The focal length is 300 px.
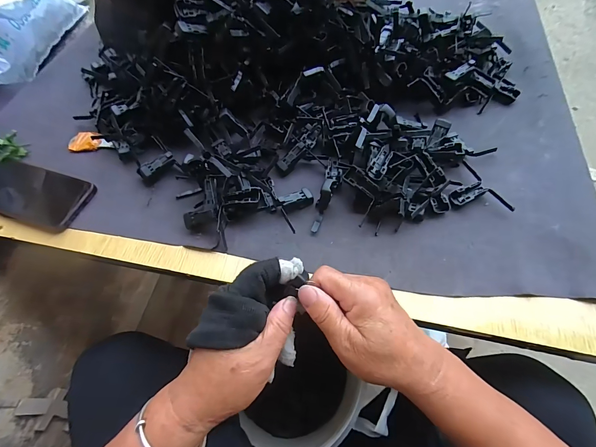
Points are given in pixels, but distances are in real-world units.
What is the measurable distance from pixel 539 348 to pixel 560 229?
0.467ft

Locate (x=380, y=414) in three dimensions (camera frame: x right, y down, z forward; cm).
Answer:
(11.8, 27.1, 43.0)

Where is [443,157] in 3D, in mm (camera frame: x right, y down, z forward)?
(193, -87, 401)

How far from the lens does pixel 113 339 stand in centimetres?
43.0

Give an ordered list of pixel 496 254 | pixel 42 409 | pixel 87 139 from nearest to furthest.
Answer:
pixel 496 254 → pixel 87 139 → pixel 42 409

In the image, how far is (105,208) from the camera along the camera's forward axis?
1.331ft

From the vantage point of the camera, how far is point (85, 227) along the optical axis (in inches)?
15.53

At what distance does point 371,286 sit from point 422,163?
196 millimetres

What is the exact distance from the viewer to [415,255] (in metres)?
0.347

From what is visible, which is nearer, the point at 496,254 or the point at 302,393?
the point at 496,254

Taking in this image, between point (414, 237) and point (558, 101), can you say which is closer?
point (414, 237)

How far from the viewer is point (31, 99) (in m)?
0.532

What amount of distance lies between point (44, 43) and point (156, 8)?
464mm

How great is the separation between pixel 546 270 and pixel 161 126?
0.518 m

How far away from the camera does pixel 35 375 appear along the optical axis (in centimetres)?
56.1

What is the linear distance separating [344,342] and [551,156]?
0.383 m

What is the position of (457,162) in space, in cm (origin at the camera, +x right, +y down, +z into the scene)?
(21.1, -8.0, 40.0)

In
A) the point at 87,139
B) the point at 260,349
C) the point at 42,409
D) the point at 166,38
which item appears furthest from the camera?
the point at 42,409

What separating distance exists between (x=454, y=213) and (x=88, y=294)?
2.377ft

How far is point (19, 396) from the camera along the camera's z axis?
53.6 cm

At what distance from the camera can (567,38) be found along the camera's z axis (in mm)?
1215

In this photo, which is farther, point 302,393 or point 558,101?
point 302,393

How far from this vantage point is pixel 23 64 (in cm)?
63.1
